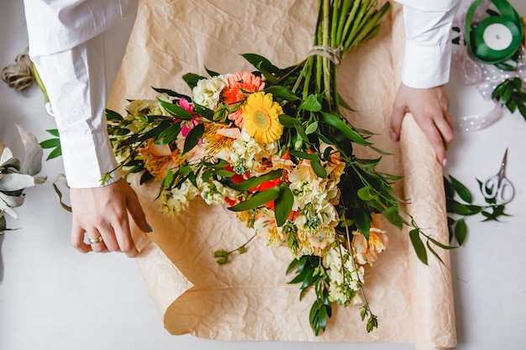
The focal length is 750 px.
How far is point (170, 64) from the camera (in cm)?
158.5
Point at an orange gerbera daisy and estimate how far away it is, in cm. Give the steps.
Pixel: (239, 92)
Endpoints: (230, 119), (249, 71)
Span in the image = √((249 − 230)² + (119 − 71)²) = 52 px
Real span ≈ 8.9 cm
Depth = focal length × real span ÷ span in the image = 750 × 8.9 ÷ 52 = 128.4 cm
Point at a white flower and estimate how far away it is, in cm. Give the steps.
Pixel: (343, 276)
Endpoints: (335, 245), (349, 303)
Span in the image = √((349 − 335)² + (303 − 245)²) = 60 px
Real span ≈ 11.1 cm
Depth = focal length × real span ÷ span in the image = 750 × 11.1 ÷ 60 = 138.8 cm
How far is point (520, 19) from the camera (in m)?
1.626
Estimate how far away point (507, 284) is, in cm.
155.0
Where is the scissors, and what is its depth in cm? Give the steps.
Pixel: (499, 185)
Endpoints: (497, 201), (506, 148)
Span in the image = √((506 − 497)² + (201 − 148)²) = 54 px
Real span ≈ 11.3 cm
Depth = focal length × real span ÷ span in the image = 750 × 11.3 ÷ 54 = 156.9 cm
